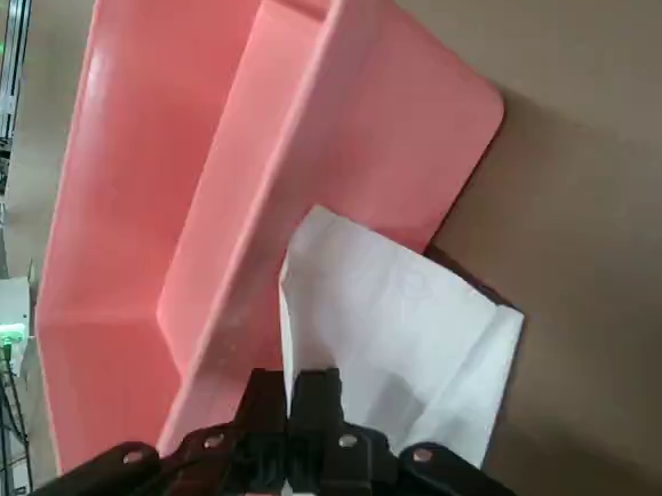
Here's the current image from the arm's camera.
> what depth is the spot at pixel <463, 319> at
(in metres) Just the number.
0.174
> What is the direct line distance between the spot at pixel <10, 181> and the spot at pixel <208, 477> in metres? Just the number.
1.578
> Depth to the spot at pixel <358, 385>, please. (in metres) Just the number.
0.168
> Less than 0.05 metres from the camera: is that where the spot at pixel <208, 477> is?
No.
